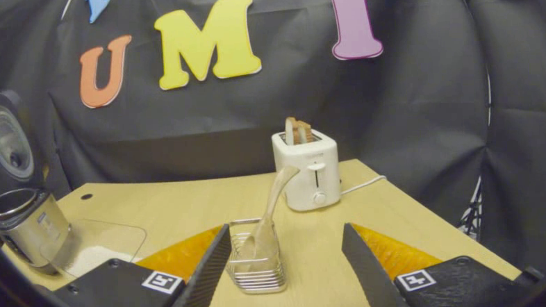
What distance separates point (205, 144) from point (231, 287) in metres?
0.517

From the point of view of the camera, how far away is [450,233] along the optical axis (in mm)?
285

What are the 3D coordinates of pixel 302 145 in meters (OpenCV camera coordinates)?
(0.061, -0.019, 0.468)

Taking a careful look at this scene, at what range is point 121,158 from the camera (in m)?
0.754

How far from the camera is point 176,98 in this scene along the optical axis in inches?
26.37

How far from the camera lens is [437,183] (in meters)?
0.609

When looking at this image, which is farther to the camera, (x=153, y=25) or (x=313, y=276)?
(x=153, y=25)

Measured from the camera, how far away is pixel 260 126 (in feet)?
2.194

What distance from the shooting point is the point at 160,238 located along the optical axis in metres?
0.419

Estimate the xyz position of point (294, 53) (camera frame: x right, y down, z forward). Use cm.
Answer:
(5.8, -32.2, 58.8)

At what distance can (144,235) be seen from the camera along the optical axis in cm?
42.5

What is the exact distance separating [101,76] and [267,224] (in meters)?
0.907

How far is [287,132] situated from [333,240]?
0.307 meters

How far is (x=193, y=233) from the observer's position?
440 millimetres

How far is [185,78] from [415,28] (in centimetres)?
74.4

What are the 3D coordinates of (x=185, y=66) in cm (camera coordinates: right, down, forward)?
(-28.3, -31.3, 64.3)

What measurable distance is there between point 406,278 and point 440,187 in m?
0.748

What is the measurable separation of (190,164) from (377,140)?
619 mm

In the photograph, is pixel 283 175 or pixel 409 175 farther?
pixel 409 175

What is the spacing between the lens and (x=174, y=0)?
22.90 inches

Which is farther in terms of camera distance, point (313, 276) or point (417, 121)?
point (417, 121)
